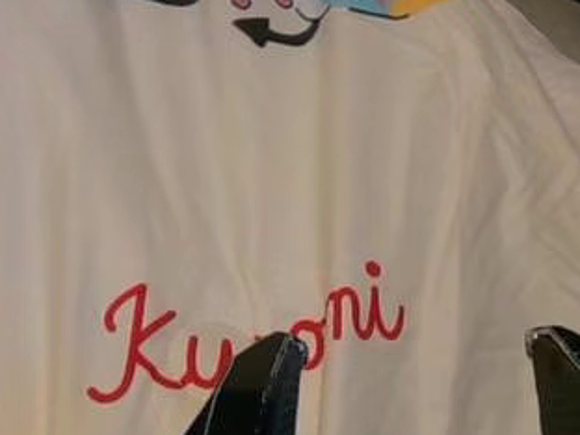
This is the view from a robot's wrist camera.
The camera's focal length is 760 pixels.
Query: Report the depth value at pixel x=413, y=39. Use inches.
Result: About 16 in
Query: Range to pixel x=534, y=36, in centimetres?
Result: About 42 cm
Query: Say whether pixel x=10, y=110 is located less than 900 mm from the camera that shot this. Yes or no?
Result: Yes
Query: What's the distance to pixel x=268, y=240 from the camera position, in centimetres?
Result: About 33 cm
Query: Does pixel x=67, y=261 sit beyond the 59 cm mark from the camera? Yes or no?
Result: No
